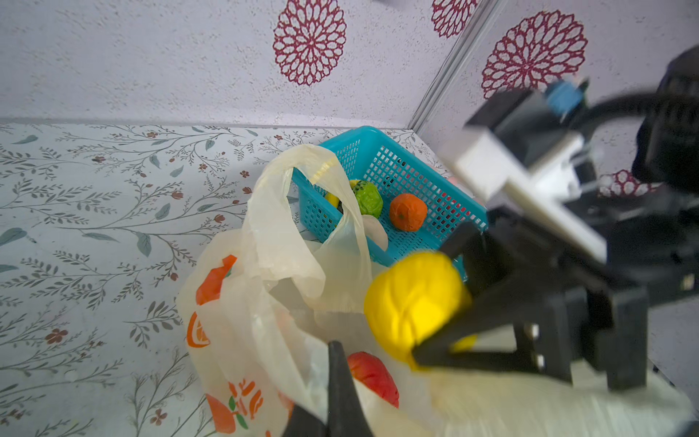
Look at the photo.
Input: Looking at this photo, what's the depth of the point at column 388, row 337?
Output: around 0.151 meters
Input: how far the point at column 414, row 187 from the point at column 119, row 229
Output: around 0.489 meters
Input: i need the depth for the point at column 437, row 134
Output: around 0.836 meters
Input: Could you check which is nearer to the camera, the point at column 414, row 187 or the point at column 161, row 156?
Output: the point at column 161, row 156
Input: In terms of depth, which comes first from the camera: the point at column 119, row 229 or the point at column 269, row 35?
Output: the point at column 119, row 229
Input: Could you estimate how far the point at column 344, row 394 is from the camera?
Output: around 0.067 meters
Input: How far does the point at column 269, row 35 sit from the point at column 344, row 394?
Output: around 0.572 meters
